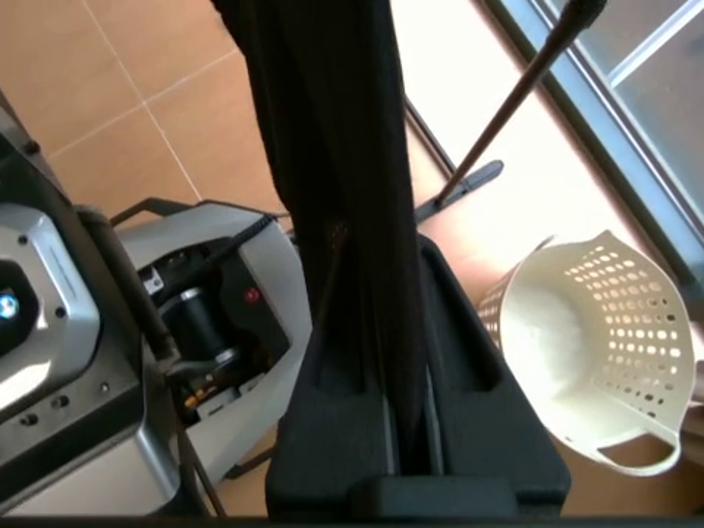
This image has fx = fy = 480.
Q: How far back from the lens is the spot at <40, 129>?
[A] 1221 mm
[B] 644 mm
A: A
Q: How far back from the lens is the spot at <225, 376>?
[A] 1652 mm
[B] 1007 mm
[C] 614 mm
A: B
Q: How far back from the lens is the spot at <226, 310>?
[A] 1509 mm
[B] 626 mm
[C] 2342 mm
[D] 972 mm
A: D
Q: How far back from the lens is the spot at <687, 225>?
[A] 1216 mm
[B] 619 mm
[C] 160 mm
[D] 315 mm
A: A
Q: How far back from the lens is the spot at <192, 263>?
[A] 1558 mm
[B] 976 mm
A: B
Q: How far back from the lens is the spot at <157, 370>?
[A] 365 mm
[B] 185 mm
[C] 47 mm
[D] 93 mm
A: A
